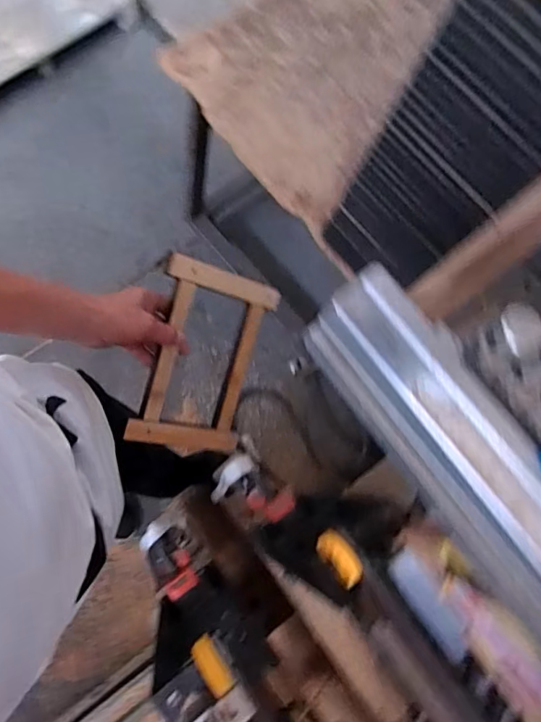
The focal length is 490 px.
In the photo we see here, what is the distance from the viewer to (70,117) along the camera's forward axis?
5.607ft

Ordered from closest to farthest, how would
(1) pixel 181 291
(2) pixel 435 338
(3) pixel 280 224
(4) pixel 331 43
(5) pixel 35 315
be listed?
(2) pixel 435 338 < (5) pixel 35 315 < (1) pixel 181 291 < (4) pixel 331 43 < (3) pixel 280 224

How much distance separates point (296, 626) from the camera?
54.25 inches

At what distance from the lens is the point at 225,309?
5.151 ft

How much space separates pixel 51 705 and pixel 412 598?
1.237m

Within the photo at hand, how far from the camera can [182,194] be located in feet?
5.454

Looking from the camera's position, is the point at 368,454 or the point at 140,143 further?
the point at 140,143

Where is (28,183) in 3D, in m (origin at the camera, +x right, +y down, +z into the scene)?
(-0.899, -0.659, 1.682)

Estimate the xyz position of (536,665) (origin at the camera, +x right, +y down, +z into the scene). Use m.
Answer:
(0.176, 0.206, 0.361)

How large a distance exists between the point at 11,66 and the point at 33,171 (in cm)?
40.1

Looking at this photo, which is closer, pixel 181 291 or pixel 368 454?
pixel 181 291

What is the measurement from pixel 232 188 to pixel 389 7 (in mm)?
660

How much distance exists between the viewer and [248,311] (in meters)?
0.670

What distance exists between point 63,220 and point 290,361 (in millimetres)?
957

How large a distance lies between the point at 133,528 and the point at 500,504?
49.78 inches

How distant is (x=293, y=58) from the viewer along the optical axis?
3.421 feet

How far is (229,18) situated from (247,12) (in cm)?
4.7

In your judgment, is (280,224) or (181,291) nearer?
(181,291)

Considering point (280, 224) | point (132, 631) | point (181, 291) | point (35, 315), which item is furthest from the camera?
point (280, 224)

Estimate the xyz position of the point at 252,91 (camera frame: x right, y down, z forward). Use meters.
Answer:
(-0.044, -0.550, 0.994)

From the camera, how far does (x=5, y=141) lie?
5.527 ft

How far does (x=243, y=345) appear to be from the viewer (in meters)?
0.683

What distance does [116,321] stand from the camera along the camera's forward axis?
20.26 inches
